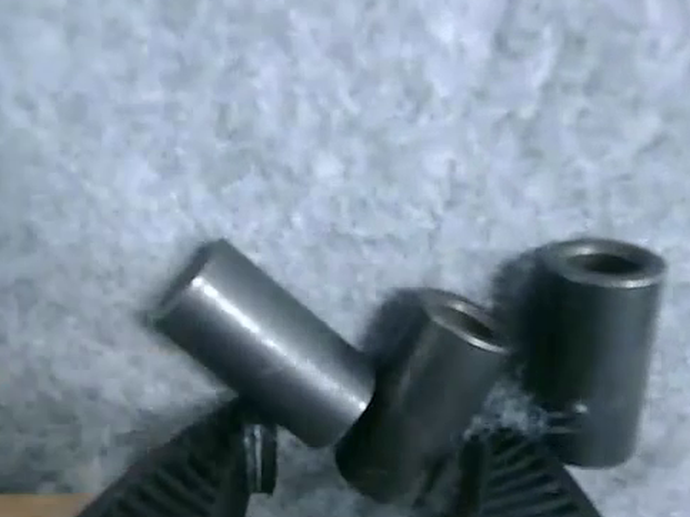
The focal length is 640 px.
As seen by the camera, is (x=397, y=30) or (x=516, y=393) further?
(x=516, y=393)

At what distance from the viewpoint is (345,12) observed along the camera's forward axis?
9.2cm

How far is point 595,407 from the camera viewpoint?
0.326 ft

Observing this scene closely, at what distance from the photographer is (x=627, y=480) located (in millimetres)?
121

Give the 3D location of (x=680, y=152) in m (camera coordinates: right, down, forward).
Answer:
(0.050, -0.016, 0.100)

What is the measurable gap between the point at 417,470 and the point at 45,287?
7.0 cm

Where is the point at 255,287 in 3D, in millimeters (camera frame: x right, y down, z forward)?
(-14, 5, 100)

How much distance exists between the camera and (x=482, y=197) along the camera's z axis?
10.2 cm

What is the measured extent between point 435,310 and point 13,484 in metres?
0.09

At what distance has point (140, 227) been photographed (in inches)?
4.08

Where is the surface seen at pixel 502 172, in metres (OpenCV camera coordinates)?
(0.024, -0.013, 0.100)

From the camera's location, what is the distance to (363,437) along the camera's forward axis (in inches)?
4.30

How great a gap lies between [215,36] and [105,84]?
18 mm

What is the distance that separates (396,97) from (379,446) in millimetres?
56

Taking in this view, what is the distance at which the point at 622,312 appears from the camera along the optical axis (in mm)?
92

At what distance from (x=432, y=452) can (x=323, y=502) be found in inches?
1.16

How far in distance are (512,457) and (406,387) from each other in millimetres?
22

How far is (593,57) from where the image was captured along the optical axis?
0.311 ft

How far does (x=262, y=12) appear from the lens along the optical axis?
0.09 meters
